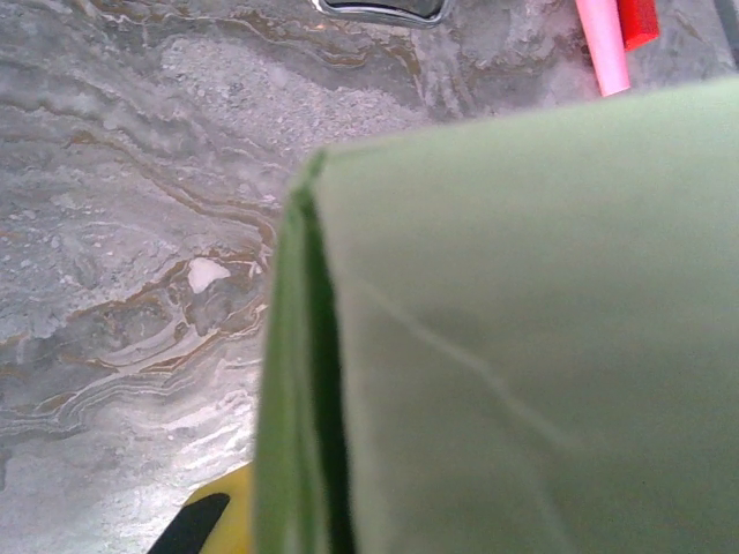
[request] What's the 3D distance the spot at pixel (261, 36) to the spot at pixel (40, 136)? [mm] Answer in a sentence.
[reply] That's roughly 132 mm.
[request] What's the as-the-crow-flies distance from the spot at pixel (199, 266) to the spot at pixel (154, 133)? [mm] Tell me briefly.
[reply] Looks like 75 mm.
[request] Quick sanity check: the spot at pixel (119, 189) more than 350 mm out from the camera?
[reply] Nope
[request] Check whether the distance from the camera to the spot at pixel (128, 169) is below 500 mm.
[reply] Yep
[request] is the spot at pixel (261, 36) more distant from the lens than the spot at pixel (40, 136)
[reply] Yep
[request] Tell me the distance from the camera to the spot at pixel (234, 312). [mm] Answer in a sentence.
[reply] Its depth is about 257 mm.
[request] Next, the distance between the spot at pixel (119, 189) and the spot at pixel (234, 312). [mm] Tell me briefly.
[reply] Around 88 mm, point to point.
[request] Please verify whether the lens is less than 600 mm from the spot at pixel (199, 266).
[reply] Yep
